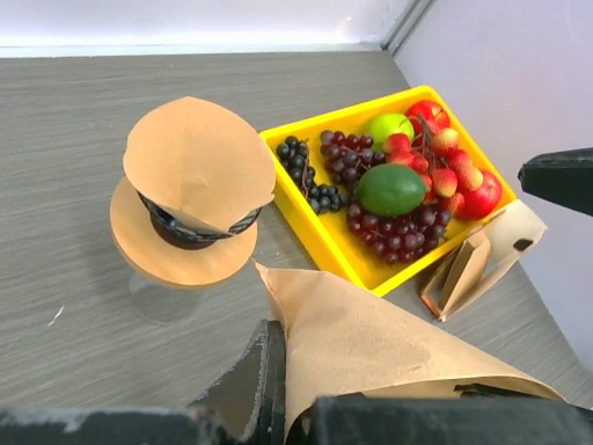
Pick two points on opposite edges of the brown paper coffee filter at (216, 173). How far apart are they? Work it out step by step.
Actual size ≈ 10.0 cm
Endpoints: (140, 120), (262, 205)
Size in pixels = √((262 - 140)² + (205 - 120)²) = 149 px
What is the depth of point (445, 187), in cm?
60.1
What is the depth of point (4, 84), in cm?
51.8
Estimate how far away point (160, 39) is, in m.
0.640
